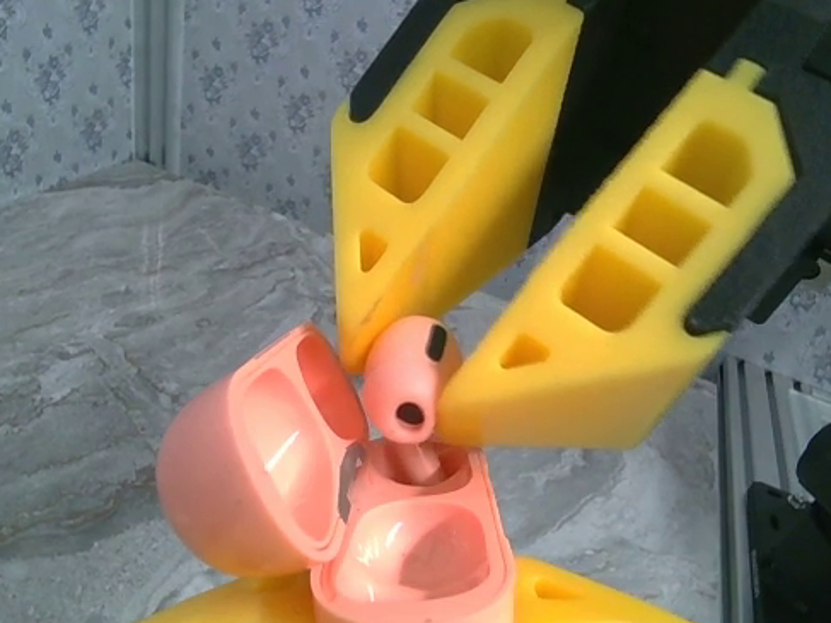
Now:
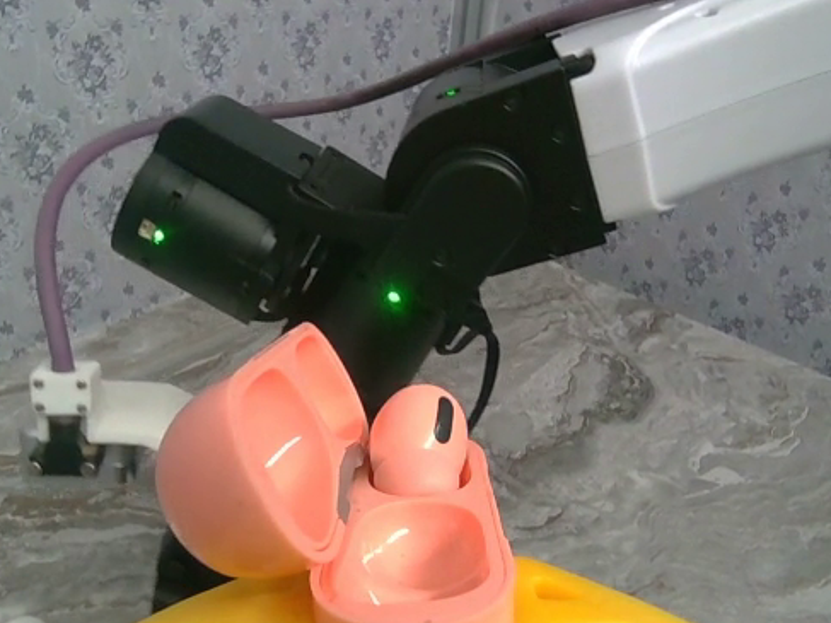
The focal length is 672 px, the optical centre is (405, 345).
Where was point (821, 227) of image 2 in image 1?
hidden
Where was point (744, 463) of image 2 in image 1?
hidden
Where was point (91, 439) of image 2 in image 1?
out of view
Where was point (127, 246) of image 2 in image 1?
moved
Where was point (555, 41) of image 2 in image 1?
moved
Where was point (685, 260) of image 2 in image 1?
hidden
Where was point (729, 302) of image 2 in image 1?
hidden
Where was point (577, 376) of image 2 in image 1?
hidden
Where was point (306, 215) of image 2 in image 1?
out of view
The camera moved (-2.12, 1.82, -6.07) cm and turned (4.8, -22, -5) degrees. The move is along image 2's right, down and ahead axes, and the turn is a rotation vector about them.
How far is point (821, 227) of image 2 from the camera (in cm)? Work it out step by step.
Same point in image 1: hidden, so can't triangulate
Estimated depth ≈ 67.9 cm
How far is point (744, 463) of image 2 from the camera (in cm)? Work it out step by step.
Same point in image 1: hidden, so can't triangulate
Estimated depth ≈ 53.6 cm
